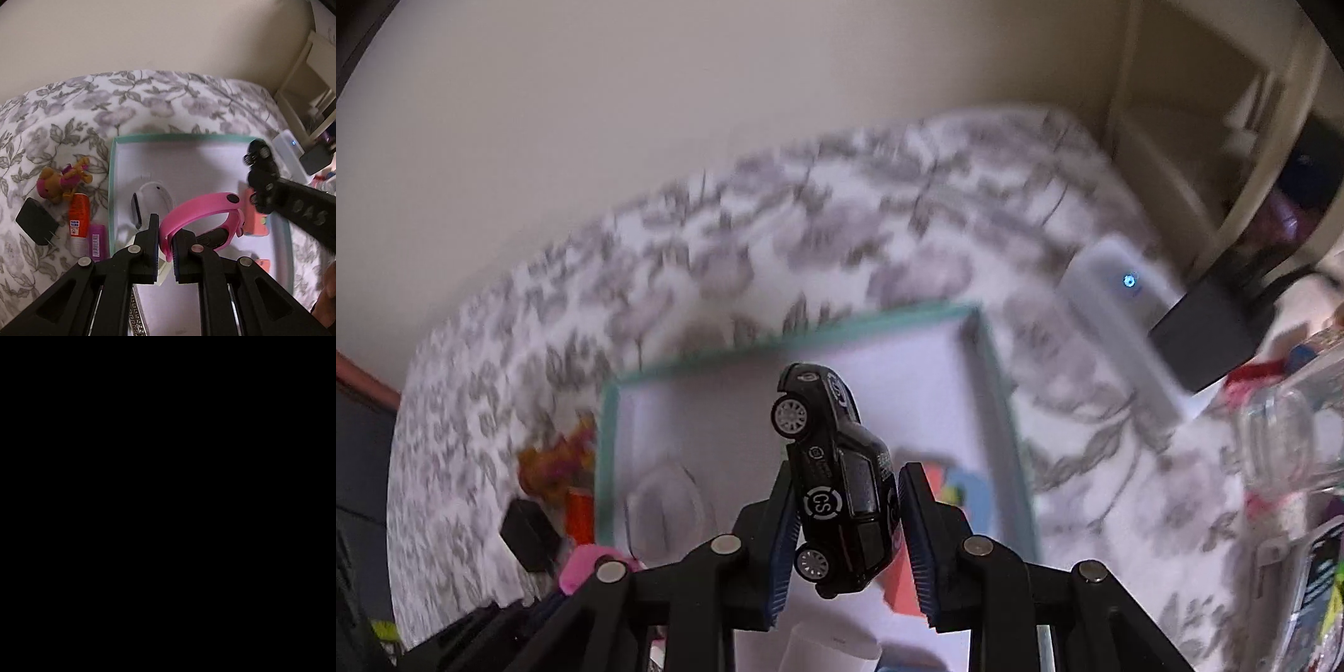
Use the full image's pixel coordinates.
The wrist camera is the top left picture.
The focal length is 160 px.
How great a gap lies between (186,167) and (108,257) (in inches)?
6.09

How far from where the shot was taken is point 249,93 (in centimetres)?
34.4

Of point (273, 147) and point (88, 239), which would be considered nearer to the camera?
point (88, 239)

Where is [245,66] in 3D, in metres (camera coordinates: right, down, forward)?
(0.222, -0.291, 0.345)

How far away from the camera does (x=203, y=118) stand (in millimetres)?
270

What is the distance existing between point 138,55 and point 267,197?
38.3 cm

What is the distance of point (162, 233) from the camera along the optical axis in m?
0.091

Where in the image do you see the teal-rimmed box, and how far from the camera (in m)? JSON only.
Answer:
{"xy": [111, 181], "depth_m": 0.171}

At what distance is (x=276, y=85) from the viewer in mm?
389

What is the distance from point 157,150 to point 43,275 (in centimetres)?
24.6

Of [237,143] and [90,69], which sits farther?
[90,69]

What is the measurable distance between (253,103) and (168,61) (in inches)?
9.17

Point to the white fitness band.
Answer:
[153, 204]

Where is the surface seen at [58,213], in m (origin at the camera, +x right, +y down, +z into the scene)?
(-0.147, 0.059, 0.169)

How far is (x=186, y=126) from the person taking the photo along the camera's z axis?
0.839 feet

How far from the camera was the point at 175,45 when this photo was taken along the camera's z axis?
0.971 feet

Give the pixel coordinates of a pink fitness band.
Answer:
[202,207]

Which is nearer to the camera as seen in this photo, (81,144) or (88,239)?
(88,239)

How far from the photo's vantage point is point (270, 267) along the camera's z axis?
0.532ft

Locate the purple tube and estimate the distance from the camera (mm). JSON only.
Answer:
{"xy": [97, 243], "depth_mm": 153}

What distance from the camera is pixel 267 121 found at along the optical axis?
30.2 cm
